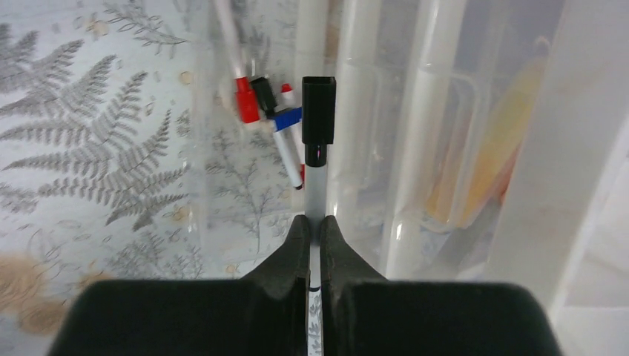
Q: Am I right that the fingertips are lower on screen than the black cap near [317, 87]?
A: Yes.
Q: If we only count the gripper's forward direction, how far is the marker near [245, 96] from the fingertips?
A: 12.0 cm from the fingertips.
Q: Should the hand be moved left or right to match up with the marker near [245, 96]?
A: I'm going with left.
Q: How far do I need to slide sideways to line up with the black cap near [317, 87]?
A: About 0.1 cm right, I think.
